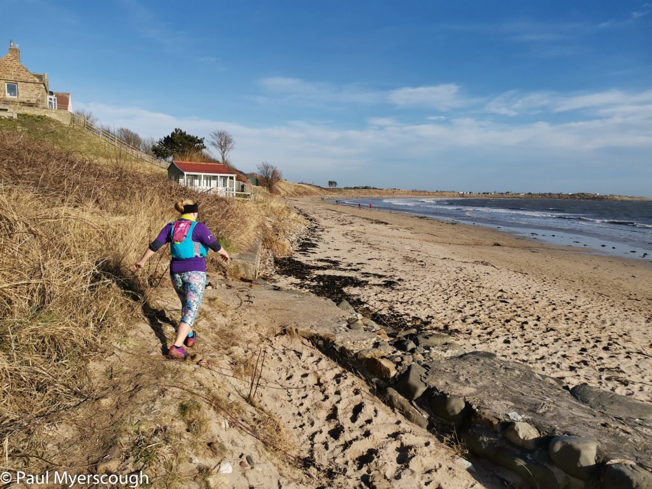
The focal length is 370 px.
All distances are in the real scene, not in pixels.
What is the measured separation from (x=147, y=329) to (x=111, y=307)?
0.43 meters

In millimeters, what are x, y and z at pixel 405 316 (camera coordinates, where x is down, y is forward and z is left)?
(1260, 6453, -1405)

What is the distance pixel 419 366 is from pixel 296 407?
4.78 feet

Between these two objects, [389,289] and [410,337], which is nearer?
[410,337]

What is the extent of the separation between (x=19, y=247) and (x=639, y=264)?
1728cm

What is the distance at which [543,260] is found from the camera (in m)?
13.1

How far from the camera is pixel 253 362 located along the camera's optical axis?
13.4 ft

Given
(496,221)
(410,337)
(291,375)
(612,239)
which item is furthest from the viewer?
(496,221)

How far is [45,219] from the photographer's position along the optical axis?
3.80 metres

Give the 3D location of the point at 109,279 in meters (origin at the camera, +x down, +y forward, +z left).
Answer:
(0.37, 3.95, 2.33)

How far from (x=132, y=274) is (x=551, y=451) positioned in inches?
185

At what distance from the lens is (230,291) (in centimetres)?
594

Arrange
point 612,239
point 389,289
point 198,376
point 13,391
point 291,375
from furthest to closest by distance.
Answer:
point 612,239 → point 389,289 → point 291,375 → point 198,376 → point 13,391

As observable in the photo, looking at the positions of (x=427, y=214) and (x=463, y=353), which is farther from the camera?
(x=427, y=214)

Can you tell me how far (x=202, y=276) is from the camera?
3.71m

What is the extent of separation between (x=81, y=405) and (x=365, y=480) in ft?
7.18

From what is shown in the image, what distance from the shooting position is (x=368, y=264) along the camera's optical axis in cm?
1055

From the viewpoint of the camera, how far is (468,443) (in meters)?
3.31

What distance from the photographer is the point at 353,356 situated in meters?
4.39

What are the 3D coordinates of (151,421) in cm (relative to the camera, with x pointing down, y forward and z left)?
(125, 260, 123)

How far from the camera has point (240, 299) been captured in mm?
5703

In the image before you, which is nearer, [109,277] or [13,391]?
[13,391]

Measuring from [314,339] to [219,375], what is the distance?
155 cm
